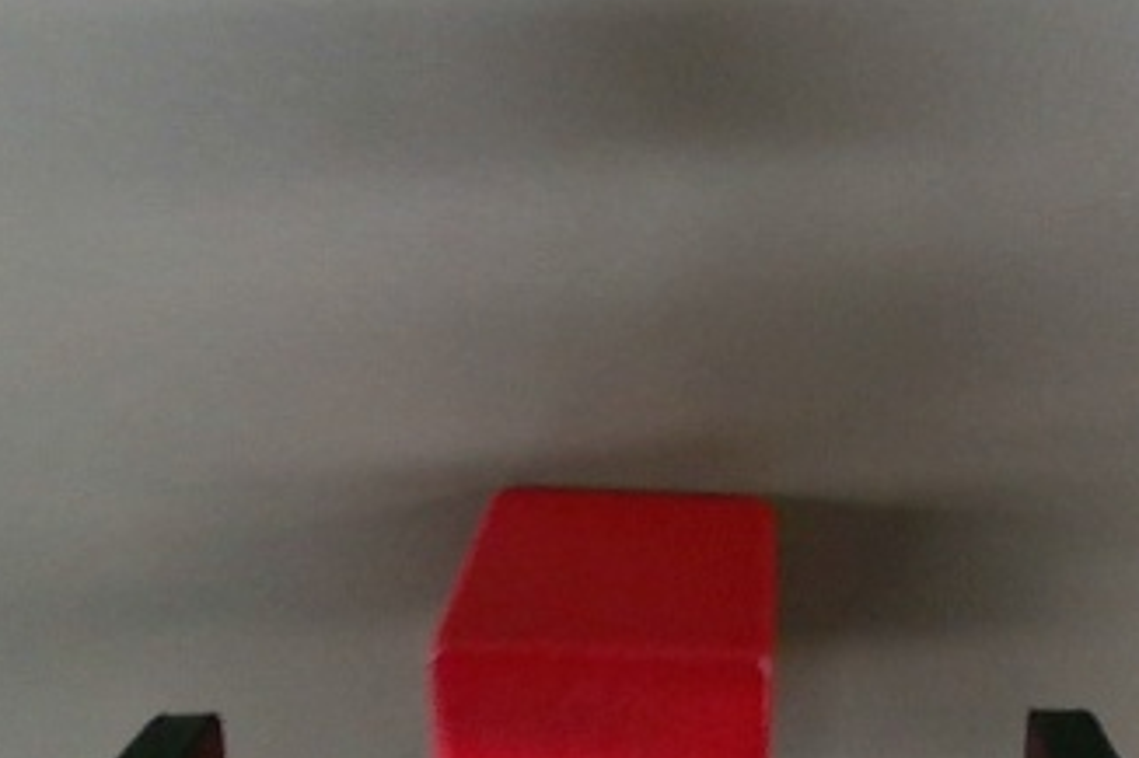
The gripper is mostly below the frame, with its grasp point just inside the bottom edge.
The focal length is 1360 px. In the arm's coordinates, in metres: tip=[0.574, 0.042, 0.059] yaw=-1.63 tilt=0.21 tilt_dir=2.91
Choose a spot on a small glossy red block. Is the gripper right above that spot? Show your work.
Small glossy red block: at (606, 637)
Going straight down, the gripper lands at: (668, 467)
Error right in the image ~ -0.007 m
Error up in the image ~ -0.005 m
Image right, in the arm's axes = (cos(yaw), sin(yaw)) = (cos(-1.63), sin(-1.63)) = (-0.059, -0.998)
Image up, in the arm's axes = (-sin(yaw), cos(yaw)) = (0.998, -0.059)
Move = error right * image right + error up * image up = -0.007 * (-0.059, -0.998) + (-0.005) * (0.998, -0.059) = (-0.005, 0.007) m
New position = tip + move = (0.574, 0.042) + (-0.005, 0.007) = (0.569, 0.049) m
Length of the move = sqrt((-0.005)**2 + 0.007**2) = 0.009 m
Lined up (within 0.02 m)? 0.009 < 0.02, so yes
